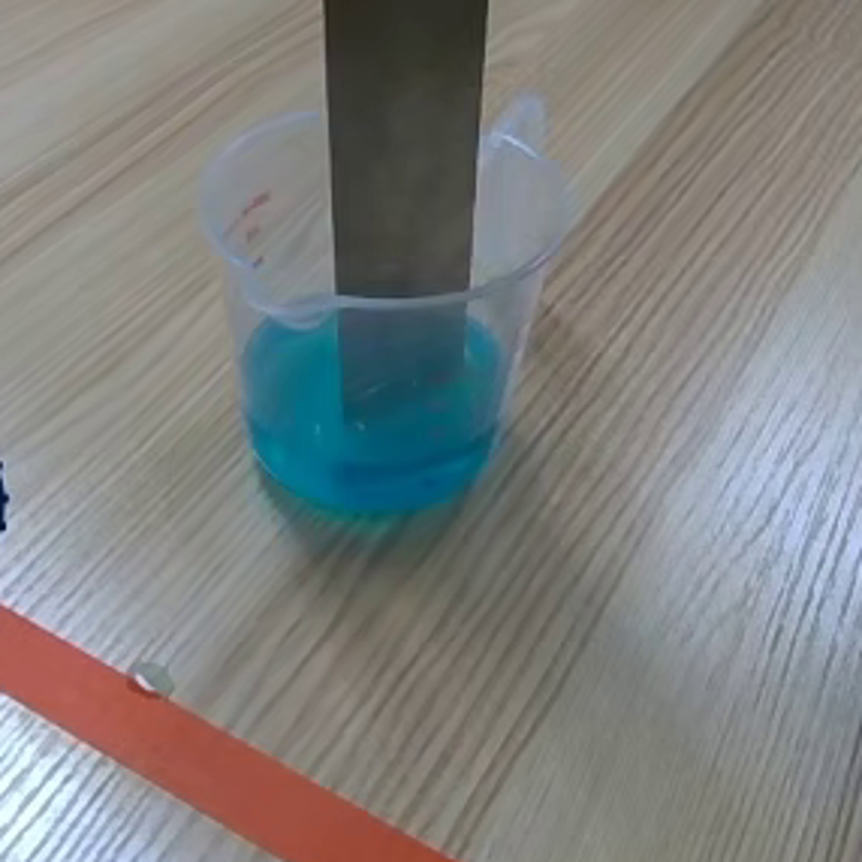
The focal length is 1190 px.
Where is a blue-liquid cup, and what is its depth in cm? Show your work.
Pixel: (372, 399)
Endpoints: (231, 320), (537, 299)
Size in the image = √((537 − 231)² + (320 − 299)²) = 307 px
Physical size ≈ 7.9 cm
Depth = focal length × physical size / size in the image = 1190 × 7.9 / 307 = 30.6 cm
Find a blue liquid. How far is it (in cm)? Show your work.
Pixel: (417, 444)
Endpoints: (249, 417), (499, 411)
Size in the image = √((499 − 249)² + (417 − 411)²) = 250 px
Physical size ≈ 6.9 cm
Depth = focal length × physical size / size in the image = 1190 × 6.9 / 250 = 32.8 cm
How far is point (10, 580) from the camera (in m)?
0.321
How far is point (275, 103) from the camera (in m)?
0.511
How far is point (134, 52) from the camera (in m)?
0.543
